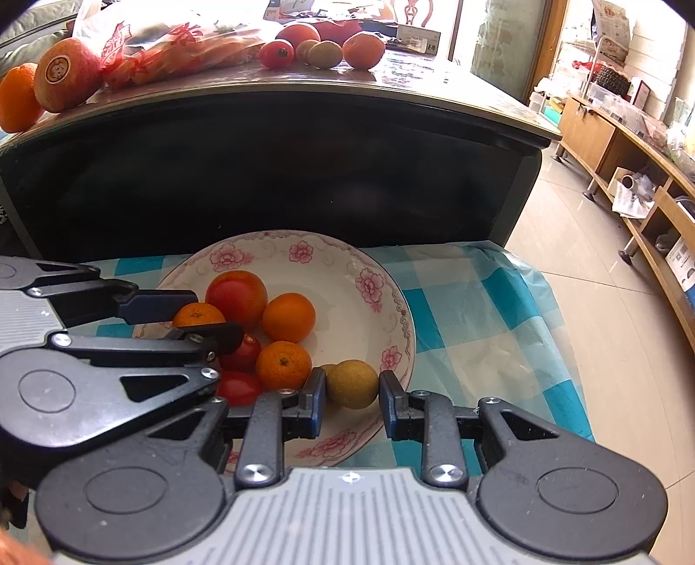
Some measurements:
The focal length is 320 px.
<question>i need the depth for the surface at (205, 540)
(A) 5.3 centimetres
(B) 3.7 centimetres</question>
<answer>(B) 3.7 centimetres</answer>
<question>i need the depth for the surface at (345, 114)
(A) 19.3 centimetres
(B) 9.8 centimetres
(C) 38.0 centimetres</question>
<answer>(A) 19.3 centimetres</answer>
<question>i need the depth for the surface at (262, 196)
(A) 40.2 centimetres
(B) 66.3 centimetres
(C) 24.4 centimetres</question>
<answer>(C) 24.4 centimetres</answer>
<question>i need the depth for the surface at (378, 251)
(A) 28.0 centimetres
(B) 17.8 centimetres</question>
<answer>(A) 28.0 centimetres</answer>
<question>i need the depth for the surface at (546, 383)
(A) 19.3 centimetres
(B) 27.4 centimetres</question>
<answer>(A) 19.3 centimetres</answer>
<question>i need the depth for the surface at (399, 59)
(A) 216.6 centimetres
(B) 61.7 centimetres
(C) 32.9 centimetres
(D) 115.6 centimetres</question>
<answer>(C) 32.9 centimetres</answer>
